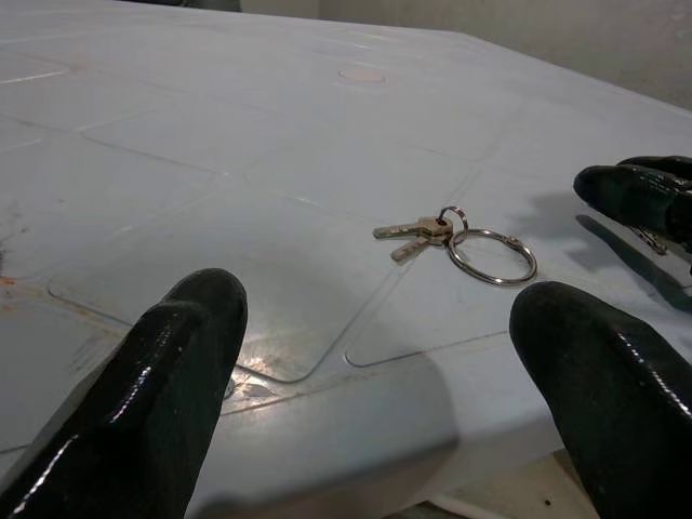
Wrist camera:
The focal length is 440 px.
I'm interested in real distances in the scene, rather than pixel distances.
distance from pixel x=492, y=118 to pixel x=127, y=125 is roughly 30.8 cm
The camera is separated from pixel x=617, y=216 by 23.1 cm.
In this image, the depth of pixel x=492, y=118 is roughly 40.8 cm.
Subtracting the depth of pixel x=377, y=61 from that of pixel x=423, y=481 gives -41.5 cm.
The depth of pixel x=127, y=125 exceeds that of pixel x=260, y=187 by 4.5 cm.
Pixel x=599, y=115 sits 47.0 cm from the camera.
